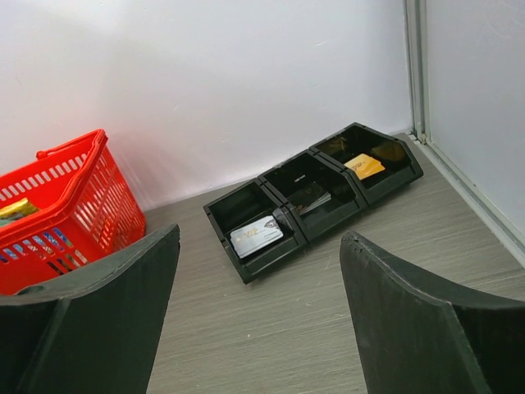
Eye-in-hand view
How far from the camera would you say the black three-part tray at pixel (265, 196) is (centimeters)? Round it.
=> 60 cm
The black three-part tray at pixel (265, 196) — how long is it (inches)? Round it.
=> 14 in
